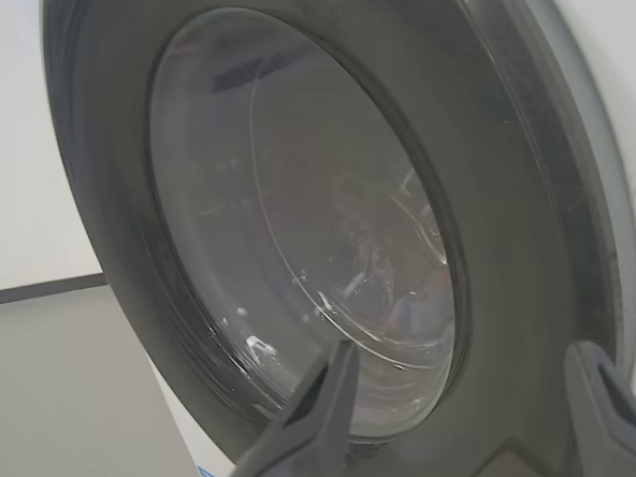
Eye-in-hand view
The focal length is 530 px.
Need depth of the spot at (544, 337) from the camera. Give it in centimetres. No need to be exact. 19 cm
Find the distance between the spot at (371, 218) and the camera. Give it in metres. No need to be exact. 0.33 m
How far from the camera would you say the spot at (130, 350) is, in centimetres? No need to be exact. 125 cm
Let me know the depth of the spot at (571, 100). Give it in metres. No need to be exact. 0.17 m
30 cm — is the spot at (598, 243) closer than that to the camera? yes
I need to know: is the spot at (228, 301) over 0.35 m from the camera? yes
